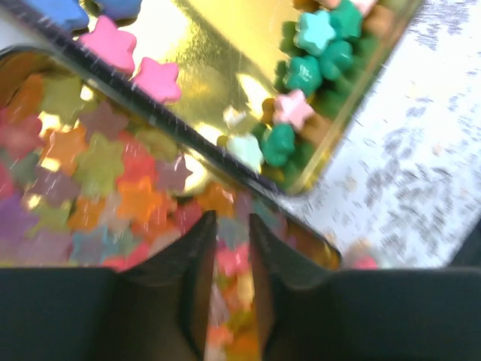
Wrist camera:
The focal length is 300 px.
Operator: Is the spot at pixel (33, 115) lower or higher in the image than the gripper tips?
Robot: higher
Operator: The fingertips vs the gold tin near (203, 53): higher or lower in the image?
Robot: lower
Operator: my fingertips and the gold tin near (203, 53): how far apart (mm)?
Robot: 87
